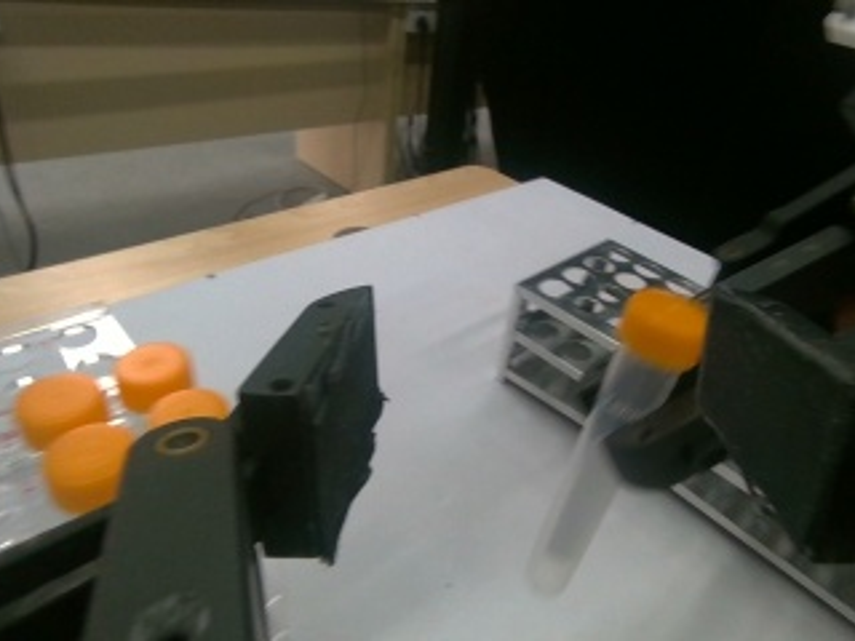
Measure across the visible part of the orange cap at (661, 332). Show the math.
Physical span ≈ 1.8 cm
Endpoints: (652, 362), (675, 293)
Span in the image = √((675 − 652)² + (362 − 293)²) = 73 px
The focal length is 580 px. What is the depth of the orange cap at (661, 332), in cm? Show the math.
Distance = focal length × physical span ÷ span in the image = 580 × 1.8 ÷ 73 = 14.3 cm
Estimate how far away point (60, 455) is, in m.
0.14
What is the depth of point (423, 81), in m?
1.84
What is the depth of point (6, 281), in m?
0.41
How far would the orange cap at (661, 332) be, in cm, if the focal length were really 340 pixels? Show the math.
Distance = focal length × physical span ÷ span in the image = 340 × 1.8 ÷ 73 = 8.4 cm
